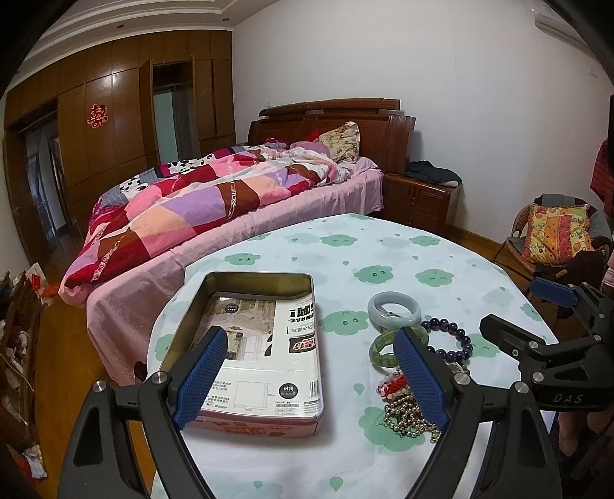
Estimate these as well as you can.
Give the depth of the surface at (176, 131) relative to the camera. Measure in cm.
297 centimeters
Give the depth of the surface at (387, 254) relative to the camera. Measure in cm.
42 centimeters
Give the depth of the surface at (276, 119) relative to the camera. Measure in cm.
232 centimeters
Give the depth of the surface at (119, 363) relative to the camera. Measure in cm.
61 centimeters
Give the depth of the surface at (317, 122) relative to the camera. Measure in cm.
192 centimeters
